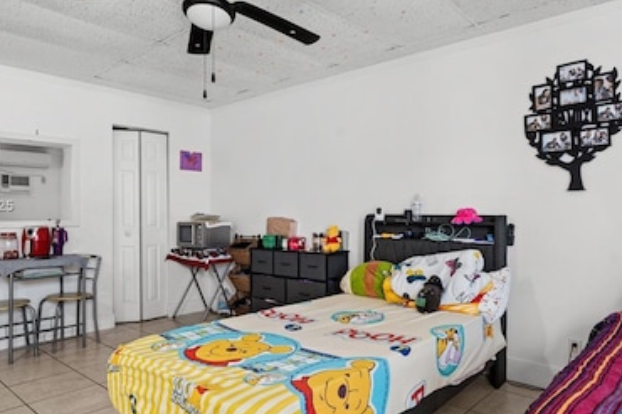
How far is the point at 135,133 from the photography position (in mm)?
5458

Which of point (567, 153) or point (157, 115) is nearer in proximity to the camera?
point (567, 153)

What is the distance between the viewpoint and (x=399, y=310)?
3.15 metres

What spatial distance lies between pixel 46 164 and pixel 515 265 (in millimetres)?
4806

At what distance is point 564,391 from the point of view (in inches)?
58.9

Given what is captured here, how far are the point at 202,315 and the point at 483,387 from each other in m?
3.57

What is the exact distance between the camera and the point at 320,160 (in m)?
4.84

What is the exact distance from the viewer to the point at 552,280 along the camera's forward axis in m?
3.29

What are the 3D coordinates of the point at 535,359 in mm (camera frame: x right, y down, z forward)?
(1698, 1146, 3384)

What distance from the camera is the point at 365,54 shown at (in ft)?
13.4

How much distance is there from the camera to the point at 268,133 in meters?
5.42

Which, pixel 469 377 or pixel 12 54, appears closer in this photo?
pixel 469 377

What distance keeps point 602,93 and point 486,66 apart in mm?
884

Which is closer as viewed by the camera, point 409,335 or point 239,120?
point 409,335

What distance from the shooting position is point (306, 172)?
4971 millimetres

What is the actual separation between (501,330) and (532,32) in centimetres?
223

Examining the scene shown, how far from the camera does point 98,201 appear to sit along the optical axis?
5.16m

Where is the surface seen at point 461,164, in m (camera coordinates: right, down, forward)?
(1.26, -0.35, 3.76)

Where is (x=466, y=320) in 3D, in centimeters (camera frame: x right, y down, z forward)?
(99, 71, 285)

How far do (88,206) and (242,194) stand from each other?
1679 mm

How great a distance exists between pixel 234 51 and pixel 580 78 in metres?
2.76

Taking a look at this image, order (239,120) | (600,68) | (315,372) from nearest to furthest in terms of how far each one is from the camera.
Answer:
1. (315,372)
2. (600,68)
3. (239,120)

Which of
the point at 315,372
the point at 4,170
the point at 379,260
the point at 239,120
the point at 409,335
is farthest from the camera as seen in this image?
the point at 239,120
